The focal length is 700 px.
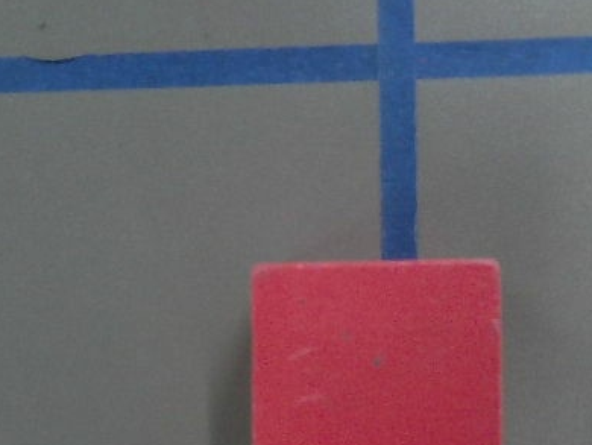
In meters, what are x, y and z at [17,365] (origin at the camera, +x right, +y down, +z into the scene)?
(-0.079, 0.040, 0.197)

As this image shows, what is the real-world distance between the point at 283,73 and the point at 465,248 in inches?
2.73

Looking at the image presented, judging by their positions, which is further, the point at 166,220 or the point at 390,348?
the point at 166,220

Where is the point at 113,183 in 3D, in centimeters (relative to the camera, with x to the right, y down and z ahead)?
(-5.1, -1.1, 19.8)

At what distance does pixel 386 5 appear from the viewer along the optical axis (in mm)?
195

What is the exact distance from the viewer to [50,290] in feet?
0.649

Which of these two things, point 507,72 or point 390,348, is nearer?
point 390,348

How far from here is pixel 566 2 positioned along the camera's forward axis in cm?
19.2

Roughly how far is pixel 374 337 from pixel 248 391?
6.2 cm

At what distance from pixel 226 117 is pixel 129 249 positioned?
0.150 feet

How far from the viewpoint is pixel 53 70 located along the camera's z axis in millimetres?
202

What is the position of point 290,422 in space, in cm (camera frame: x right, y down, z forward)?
(-0.1, 4.1, 14.2)

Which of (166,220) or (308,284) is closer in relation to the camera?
(308,284)

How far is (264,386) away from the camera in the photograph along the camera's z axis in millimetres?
143

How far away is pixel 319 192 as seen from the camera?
0.635 ft

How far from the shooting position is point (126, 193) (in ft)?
0.649

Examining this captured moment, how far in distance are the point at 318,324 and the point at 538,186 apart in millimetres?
82

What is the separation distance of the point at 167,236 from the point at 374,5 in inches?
3.35

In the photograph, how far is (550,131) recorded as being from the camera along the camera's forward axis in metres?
0.190

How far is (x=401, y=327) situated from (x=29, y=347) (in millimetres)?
113

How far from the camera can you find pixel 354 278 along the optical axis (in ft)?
0.471
